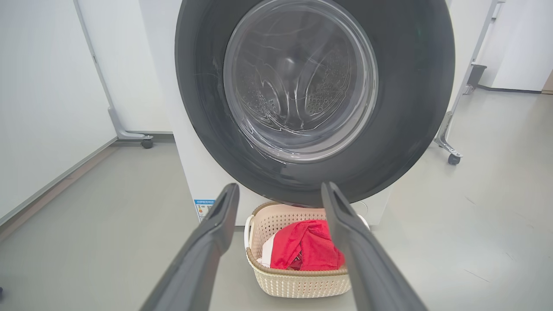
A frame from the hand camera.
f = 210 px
**Question:** How far does pixel (335, 257) lie from the point of view of this shot?
**Answer:** 0.522 meters

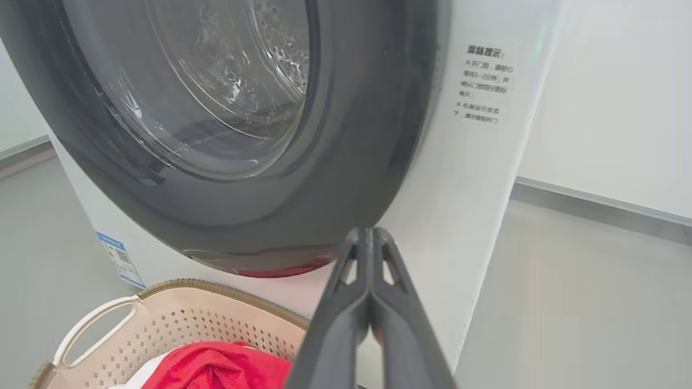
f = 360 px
**Question:** How far does pixel (505, 168) lie from the point of view of this shot?
**Answer:** 0.262 meters

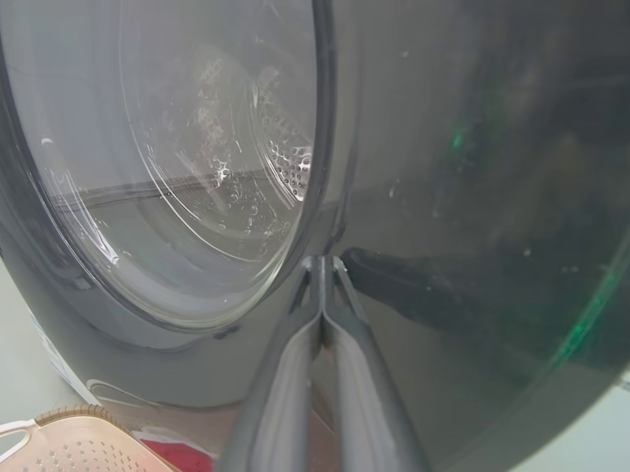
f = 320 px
**Question:** How far does pixel (7, 285) lie from the point of view of this shot?
**Answer:** 0.698 meters

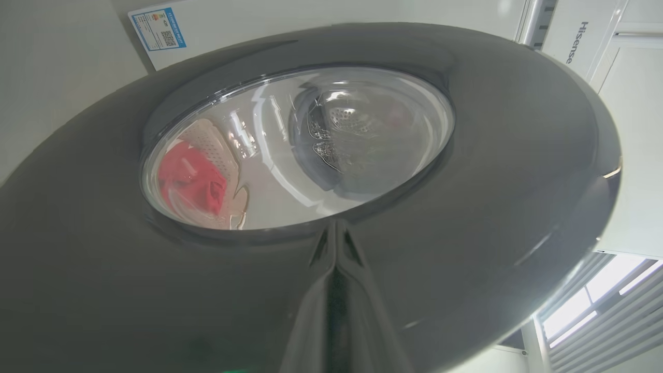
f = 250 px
**Question:** How far does pixel (177, 36) lie from the point of view of this shot?
**Answer:** 0.437 meters

